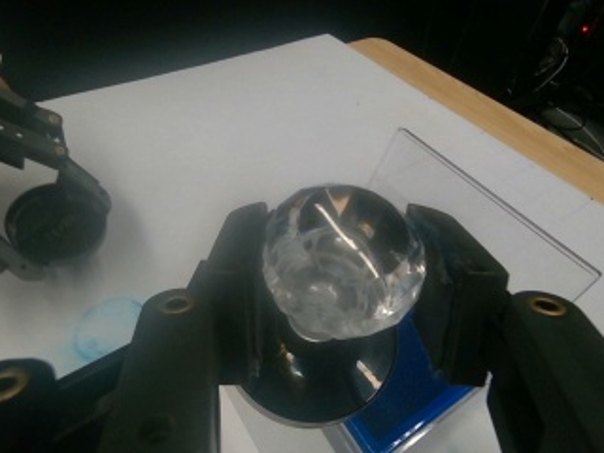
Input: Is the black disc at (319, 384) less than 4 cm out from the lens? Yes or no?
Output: no
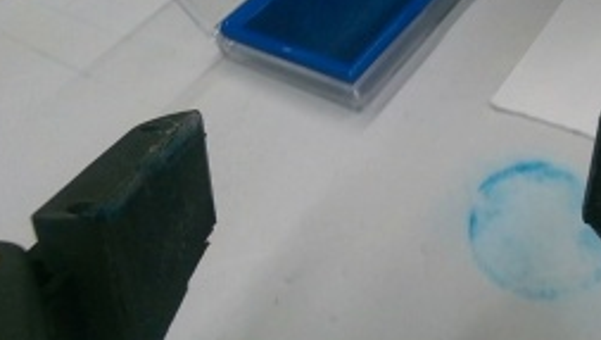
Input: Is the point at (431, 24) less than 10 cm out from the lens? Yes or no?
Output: no
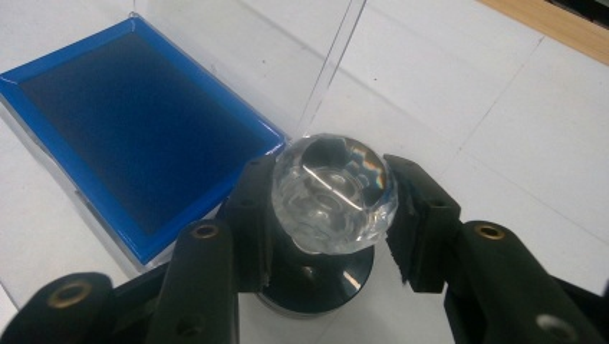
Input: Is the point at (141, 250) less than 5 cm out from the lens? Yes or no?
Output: no
